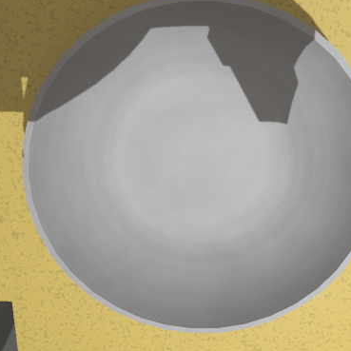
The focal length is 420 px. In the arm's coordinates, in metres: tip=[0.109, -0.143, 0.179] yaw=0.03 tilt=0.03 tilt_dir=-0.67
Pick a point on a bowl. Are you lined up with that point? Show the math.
Bowl: at (203, 163)
Spot straight below the gripper: (208, 175)
Offset right in the picture ~ -0.003 m
Offset up in the picture ~ 0.007 m
Picture right, in the arm's axes = (cos(yaw), sin(yaw)) = (cos(0.03), sin(0.03)) = (1.000, 0.030)
Picture up, in the arm's axes = (-sin(yaw), cos(yaw)) = (-0.030, 1.000)
Move = offset right * picture right + offset up * picture up = -0.003 * (1.000, 0.030) + 0.007 * (-0.030, 1.000) = (-0.003, 0.007) m
Goal = tip + move = (0.109, -0.143) + (-0.003, 0.007) = (0.106, -0.136) m
Distance to move = sqrt((-0.003)**2 + 0.007**2) = 0.008 m
Lined up (within 0.02 m)? 0.008 < 0.02, so yes
